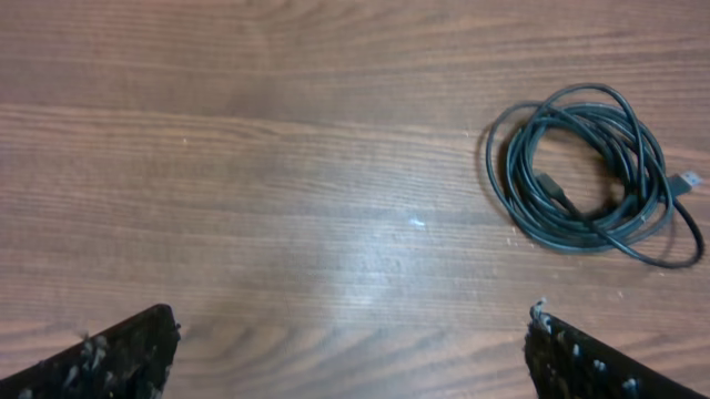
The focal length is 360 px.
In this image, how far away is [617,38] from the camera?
1.147ft

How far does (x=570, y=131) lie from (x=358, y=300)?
0.24 metres

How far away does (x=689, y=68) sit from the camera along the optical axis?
0.35 m

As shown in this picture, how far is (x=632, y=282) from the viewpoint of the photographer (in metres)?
0.29

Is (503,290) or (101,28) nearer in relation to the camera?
(503,290)

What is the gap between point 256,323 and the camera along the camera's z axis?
25.7cm

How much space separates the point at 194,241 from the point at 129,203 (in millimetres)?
58

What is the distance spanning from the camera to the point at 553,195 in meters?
0.28

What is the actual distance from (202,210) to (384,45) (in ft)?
0.69

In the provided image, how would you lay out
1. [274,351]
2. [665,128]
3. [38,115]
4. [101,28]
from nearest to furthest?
1. [274,351]
2. [38,115]
3. [101,28]
4. [665,128]

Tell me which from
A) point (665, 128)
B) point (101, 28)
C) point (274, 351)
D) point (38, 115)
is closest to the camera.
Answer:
point (274, 351)

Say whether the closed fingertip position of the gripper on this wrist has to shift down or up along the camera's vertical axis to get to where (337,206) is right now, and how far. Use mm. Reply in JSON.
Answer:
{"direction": "up", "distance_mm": 29}

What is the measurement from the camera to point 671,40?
355 millimetres

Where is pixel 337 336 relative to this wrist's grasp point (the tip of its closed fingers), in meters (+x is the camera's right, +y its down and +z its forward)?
(-0.012, 0.065, 0.164)

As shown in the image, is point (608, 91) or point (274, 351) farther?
point (608, 91)

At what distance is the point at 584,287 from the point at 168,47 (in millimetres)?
396

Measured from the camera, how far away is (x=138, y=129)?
0.28 meters

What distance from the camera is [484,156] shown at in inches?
12.00

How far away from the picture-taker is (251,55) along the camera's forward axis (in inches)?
12.10

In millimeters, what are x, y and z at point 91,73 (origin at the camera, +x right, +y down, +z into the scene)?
(-216, -103, 290)

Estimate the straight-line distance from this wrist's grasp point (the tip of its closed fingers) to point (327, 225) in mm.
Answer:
185

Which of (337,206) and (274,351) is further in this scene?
(337,206)

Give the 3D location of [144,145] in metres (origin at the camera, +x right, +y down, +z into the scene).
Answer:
(-0.165, -0.043, 0.280)

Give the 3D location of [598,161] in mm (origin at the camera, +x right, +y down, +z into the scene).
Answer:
(213, -34, 314)

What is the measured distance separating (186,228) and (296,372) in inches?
5.19

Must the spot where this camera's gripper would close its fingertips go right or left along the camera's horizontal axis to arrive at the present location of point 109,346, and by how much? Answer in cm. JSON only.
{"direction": "left", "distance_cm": 4.8}

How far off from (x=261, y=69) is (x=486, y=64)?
0.20 metres
